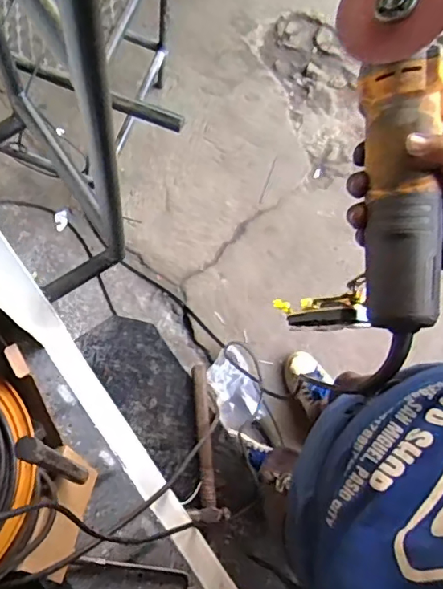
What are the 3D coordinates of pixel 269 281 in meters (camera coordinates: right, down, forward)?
(0.128, -0.030, 1.521)

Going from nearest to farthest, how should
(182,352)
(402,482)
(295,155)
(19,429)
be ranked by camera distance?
(402,482) < (19,429) < (182,352) < (295,155)

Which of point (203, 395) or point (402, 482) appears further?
point (203, 395)

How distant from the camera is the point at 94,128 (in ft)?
1.452

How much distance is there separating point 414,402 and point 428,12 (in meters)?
0.287

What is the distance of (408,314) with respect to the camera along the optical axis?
0.423 meters

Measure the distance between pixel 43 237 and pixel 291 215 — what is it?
73.0cm

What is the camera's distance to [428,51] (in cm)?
42.9

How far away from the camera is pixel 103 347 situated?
1005 millimetres

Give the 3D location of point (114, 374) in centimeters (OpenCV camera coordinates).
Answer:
(-21.5, 16.1, 98.8)

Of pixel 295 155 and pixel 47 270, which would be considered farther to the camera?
pixel 295 155

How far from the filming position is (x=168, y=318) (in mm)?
1457

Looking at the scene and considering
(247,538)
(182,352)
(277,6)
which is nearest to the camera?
(247,538)

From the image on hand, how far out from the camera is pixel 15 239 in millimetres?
1467

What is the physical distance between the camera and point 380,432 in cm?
37.5

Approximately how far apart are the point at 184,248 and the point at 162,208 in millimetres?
143

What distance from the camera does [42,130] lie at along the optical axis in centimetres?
73.2

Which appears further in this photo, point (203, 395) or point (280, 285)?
point (280, 285)

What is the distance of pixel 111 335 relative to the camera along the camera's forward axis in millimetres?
1016

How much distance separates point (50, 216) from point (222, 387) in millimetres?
700

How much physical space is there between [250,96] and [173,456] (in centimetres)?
114.8

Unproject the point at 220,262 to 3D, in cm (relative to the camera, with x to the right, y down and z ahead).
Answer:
(-1.2, -8.6, 150.8)

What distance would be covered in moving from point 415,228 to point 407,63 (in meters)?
0.125
